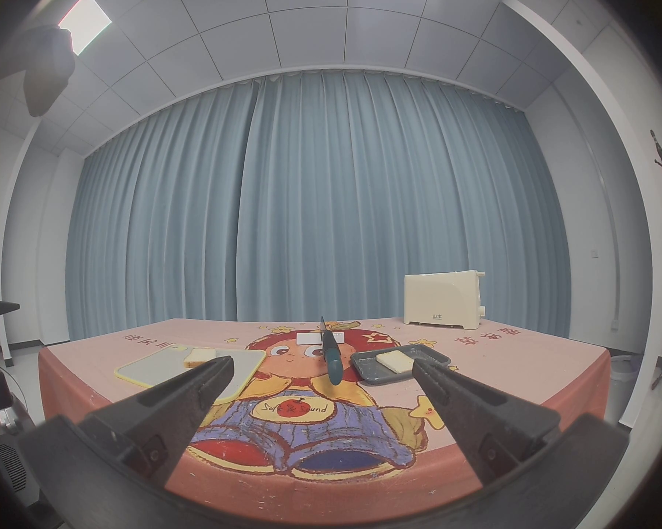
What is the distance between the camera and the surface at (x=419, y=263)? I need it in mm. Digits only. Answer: 1171
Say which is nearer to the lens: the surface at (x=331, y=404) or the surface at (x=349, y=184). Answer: surface at (x=331, y=404)
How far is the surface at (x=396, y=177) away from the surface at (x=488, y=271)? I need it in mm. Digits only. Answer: 951
